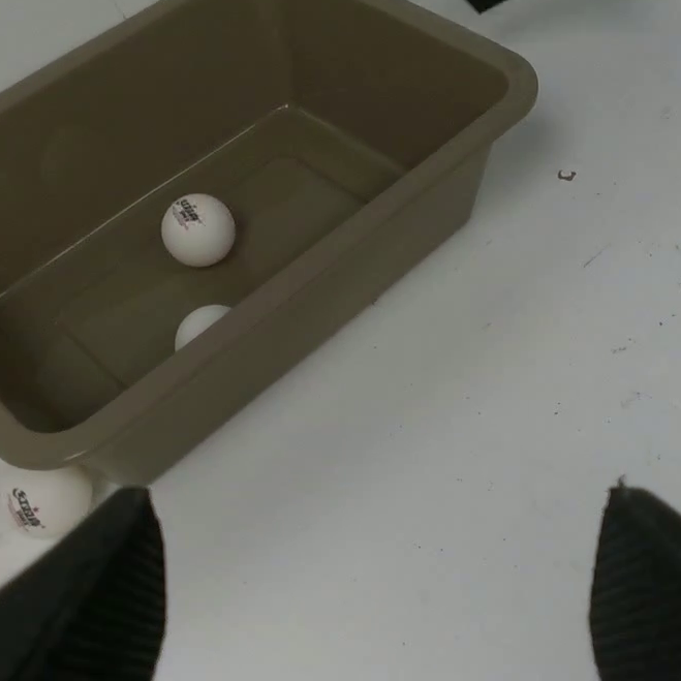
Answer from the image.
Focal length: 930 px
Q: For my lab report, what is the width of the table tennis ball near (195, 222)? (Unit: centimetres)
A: About 4.0 cm
